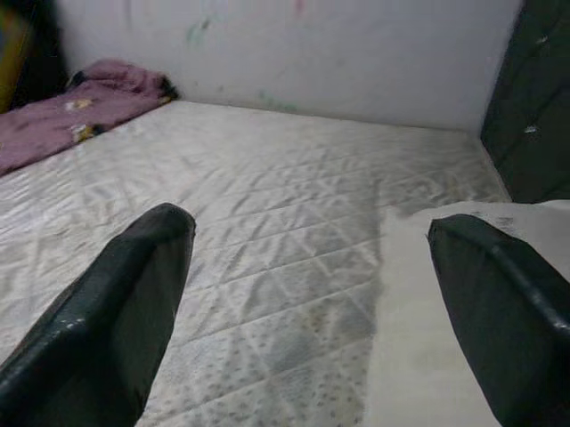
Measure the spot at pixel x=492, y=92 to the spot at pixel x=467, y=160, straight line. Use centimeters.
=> 31.7
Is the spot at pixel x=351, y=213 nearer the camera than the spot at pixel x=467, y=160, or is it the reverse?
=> spot at pixel x=351, y=213
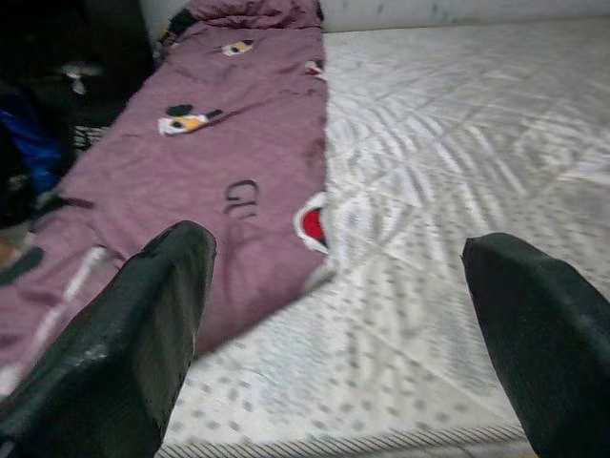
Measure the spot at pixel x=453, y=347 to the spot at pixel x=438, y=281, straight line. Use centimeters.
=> 8.2
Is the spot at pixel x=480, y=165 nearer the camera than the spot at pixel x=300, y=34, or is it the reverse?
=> spot at pixel x=480, y=165
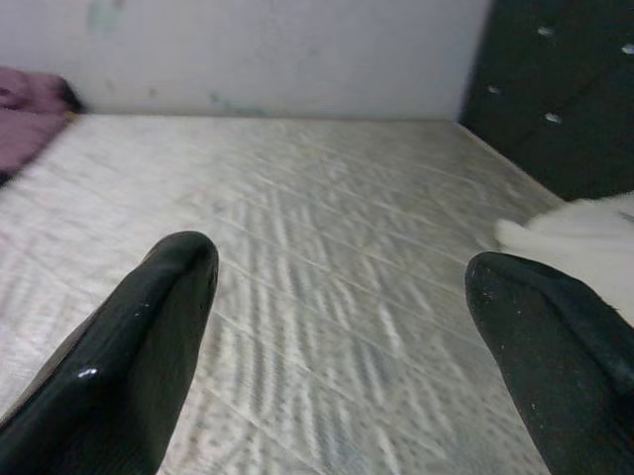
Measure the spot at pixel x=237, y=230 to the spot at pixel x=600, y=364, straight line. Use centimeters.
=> 75.8
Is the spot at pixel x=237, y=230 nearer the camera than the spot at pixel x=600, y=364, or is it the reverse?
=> spot at pixel x=600, y=364
